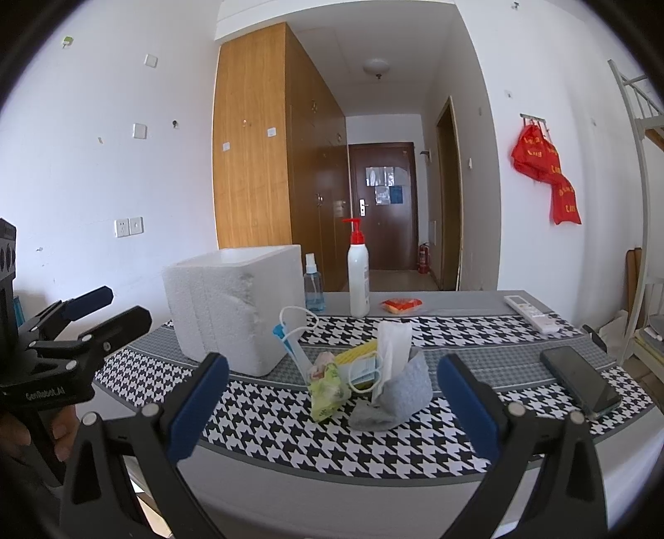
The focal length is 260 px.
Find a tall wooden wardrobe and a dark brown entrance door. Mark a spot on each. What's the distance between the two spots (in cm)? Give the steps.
Tall wooden wardrobe: pixel (257, 141), depth ≈ 144.8 cm
Dark brown entrance door: pixel (382, 207), depth ≈ 379.9 cm
Offset across the image ≈ 129.4 cm
Depth offset = 379.9 - 144.8 = 235.1 cm
Total distance = √(offset across the image² + depth offset²) = √(129.4² + 235.1²) = 268.4 cm
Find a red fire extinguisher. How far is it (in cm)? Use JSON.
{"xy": [422, 258], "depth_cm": 366.8}
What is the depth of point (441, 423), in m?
0.223
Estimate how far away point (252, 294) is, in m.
0.304
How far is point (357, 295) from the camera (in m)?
0.506
